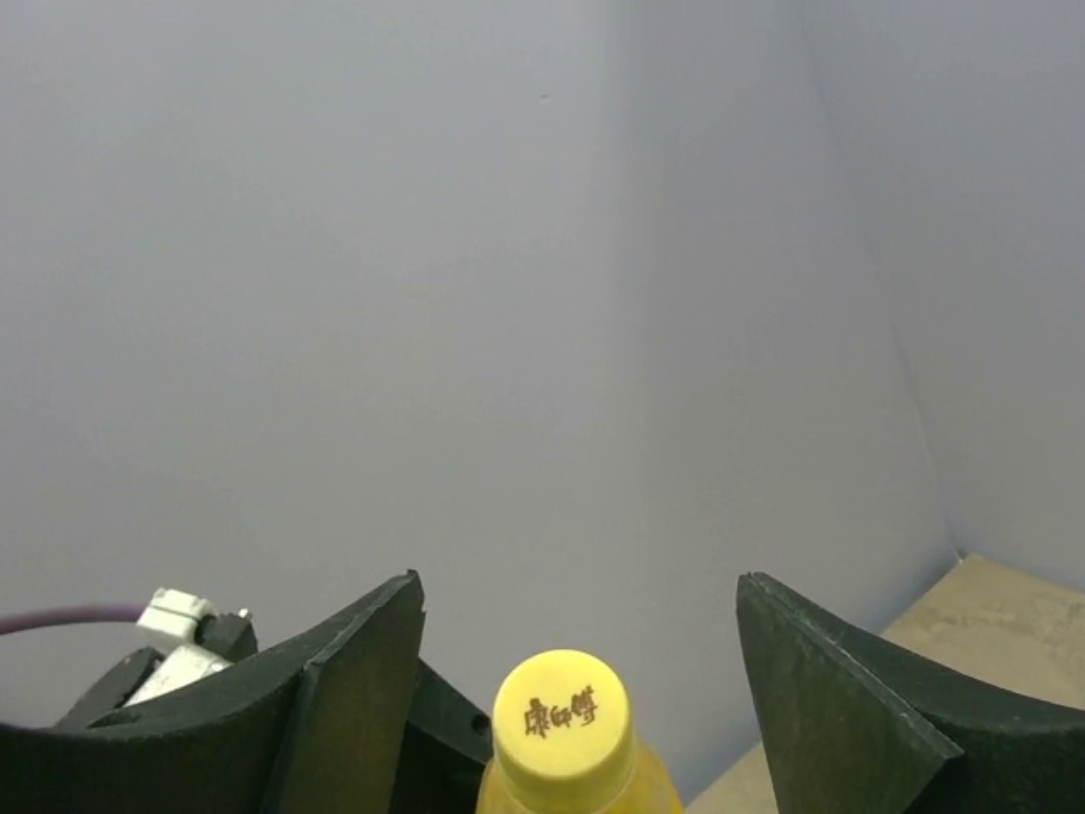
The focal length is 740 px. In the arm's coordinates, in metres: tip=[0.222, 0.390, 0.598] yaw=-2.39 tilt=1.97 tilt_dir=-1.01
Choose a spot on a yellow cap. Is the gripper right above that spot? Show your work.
Yellow cap: at (565, 747)
Where the gripper would land: (638, 712)
Offset right in the picture ≈ -0.016 m
Offset up in the picture ≈ -0.004 m
Picture right, in the arm's axes = (cos(yaw), sin(yaw)) = (cos(-2.39), sin(-2.39)) = (-0.731, -0.683)
Picture up, in the arm's axes = (-sin(yaw), cos(yaw)) = (0.683, -0.731)
Move = offset right · picture right + offset up · picture up = -0.016 · (-0.731, -0.683) + (-0.004) · (0.683, -0.731) = (0.009, 0.014) m
Target = tip + move = (0.222, 0.390) + (0.009, 0.014) = (0.231, 0.404) m
Length of the move = √(0.009² + 0.014²) = 0.017 m
Lined up (within 0.02 m)? 0.017 < 0.02, so yes
